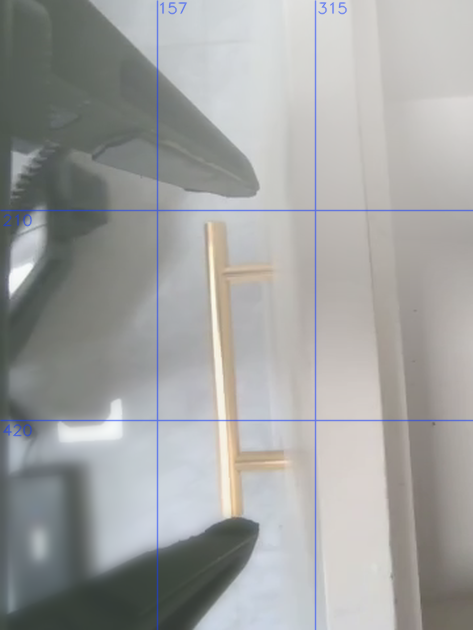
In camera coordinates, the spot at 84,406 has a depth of 751 mm.
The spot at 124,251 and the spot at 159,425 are 315 mm apart.
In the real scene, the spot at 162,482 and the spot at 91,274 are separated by 386 mm, point to point.
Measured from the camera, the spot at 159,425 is 737 mm away.
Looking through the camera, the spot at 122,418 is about 738 mm away.
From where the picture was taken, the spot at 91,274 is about 763 mm away.
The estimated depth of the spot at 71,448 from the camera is 741 mm.
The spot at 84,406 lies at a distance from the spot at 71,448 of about 76 mm.
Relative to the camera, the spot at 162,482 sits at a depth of 737 mm.
